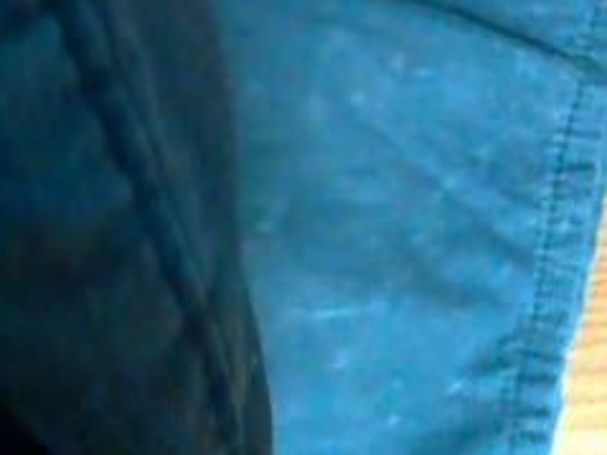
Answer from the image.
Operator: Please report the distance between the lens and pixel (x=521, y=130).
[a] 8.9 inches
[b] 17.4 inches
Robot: a
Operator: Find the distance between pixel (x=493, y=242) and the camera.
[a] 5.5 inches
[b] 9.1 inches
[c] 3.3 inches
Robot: b
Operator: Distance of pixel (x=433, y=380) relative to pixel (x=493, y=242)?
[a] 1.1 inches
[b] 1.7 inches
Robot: b
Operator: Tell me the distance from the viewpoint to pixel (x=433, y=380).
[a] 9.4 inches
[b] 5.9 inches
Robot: a
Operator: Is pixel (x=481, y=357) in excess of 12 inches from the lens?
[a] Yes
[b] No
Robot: b
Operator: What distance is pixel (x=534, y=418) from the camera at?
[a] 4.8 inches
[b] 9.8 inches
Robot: b
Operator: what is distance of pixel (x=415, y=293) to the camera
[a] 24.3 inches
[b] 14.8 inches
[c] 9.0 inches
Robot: c
